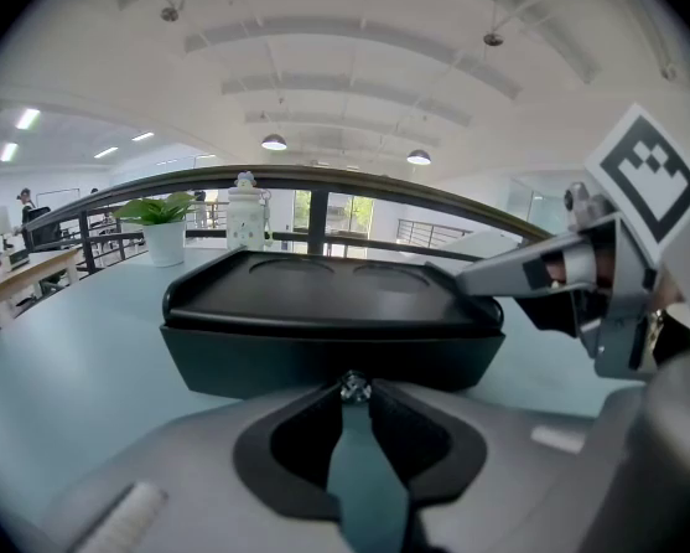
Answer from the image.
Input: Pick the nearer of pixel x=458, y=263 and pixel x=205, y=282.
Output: pixel x=205, y=282
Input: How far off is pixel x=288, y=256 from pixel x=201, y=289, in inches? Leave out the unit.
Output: 4.3
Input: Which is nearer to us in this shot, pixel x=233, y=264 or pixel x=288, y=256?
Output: pixel x=233, y=264
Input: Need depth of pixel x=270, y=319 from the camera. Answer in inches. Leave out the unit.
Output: 4.4
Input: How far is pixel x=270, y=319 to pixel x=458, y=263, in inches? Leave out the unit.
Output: 33.3
